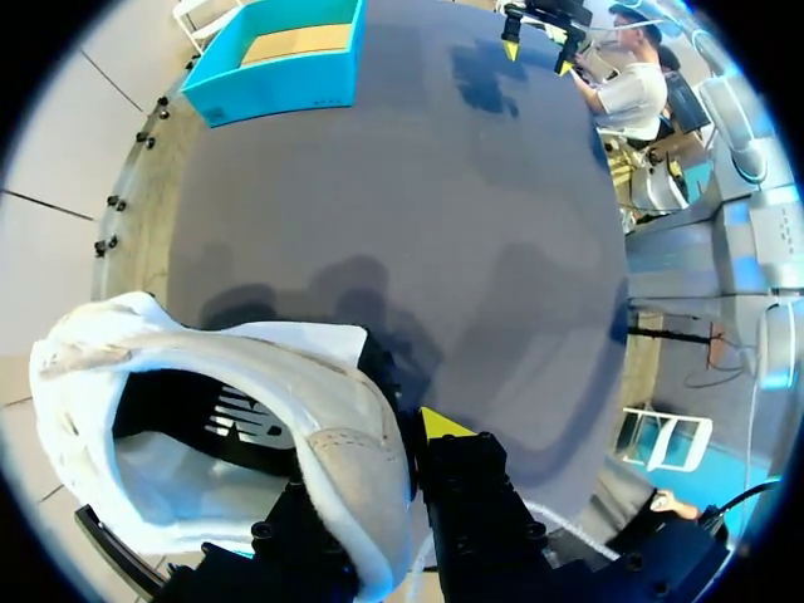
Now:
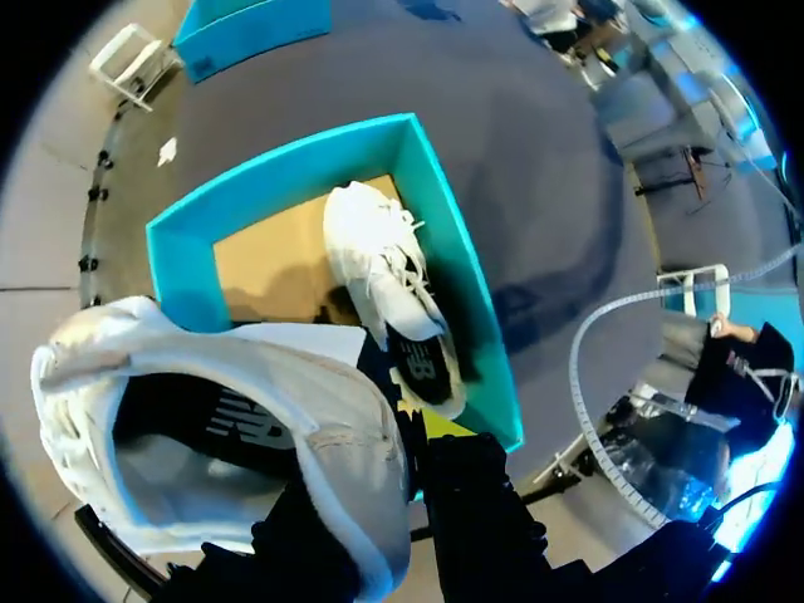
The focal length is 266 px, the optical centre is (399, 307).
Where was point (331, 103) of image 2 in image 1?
[311, 226]
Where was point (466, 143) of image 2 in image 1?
[433, 317]
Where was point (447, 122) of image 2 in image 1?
[424, 286]
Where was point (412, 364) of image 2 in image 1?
hidden
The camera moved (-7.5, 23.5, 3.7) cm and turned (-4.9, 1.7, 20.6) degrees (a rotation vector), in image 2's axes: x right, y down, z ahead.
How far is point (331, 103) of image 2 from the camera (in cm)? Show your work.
Same point in image 1: (311, 226)
Lens distortion: too large to triangulate
Depth: about 32.8 cm
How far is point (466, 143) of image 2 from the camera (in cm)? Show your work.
Same point in image 1: (433, 317)
Lens distortion: too large to triangulate
Depth: about 36.7 cm
